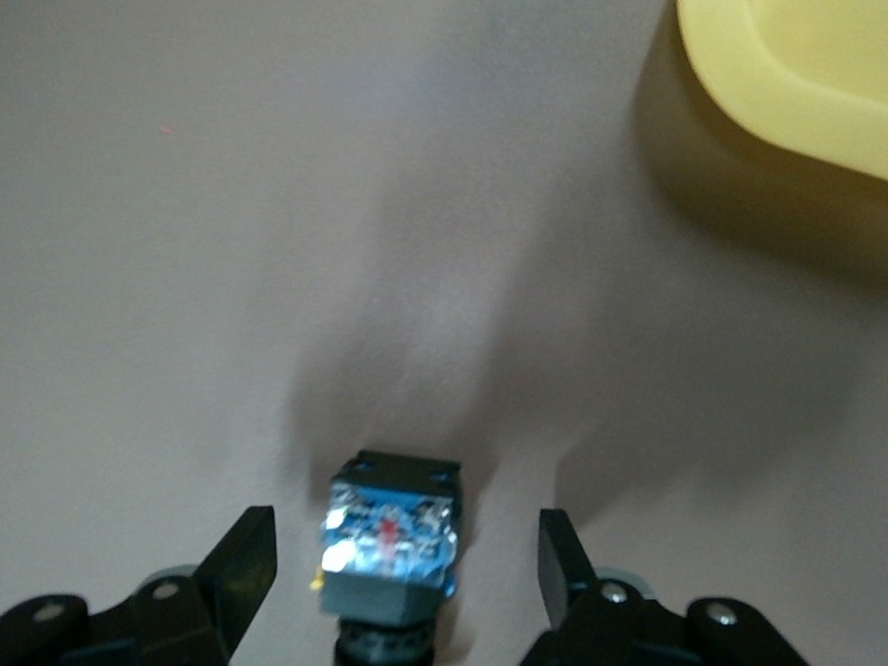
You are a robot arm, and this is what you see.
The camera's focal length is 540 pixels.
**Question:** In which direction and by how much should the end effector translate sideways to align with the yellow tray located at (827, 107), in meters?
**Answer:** Roughly 0.092 m right for the yellow tray located at (827, 107).

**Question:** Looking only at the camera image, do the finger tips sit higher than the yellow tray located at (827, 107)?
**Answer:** No.

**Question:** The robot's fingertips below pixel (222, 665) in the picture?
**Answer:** No.

